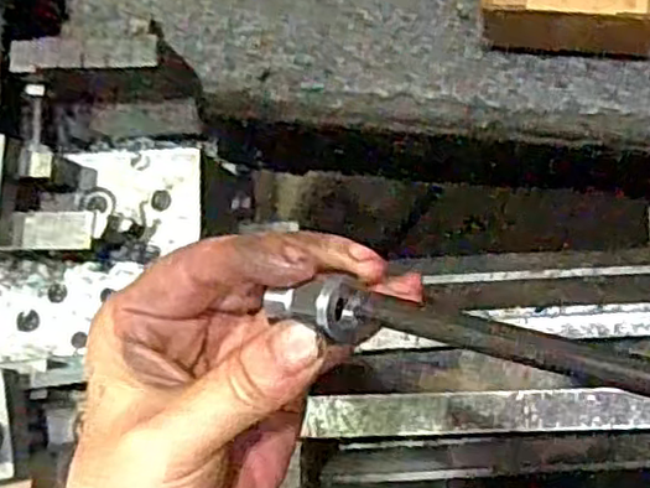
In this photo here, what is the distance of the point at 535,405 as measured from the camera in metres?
0.44

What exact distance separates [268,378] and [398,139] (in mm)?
329

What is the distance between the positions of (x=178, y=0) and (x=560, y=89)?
270 mm

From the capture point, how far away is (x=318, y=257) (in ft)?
0.81

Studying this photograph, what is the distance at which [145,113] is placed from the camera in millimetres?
519

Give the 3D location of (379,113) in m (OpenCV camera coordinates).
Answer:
(0.041, -0.087, 0.552)

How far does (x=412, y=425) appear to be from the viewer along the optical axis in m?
0.46

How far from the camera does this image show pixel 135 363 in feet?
0.88

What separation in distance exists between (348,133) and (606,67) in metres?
0.18

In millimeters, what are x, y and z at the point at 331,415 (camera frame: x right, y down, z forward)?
(7, 100, 472)

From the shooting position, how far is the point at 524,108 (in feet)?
1.74

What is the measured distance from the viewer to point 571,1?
53.2cm

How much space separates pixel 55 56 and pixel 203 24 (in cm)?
13.0

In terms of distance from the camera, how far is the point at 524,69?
20.89 inches

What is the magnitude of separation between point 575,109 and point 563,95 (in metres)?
0.01

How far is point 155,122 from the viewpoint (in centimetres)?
52.0

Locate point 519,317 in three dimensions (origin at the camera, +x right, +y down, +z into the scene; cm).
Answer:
(12.4, 4.6, 49.4)

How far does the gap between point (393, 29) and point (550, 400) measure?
10.94 inches
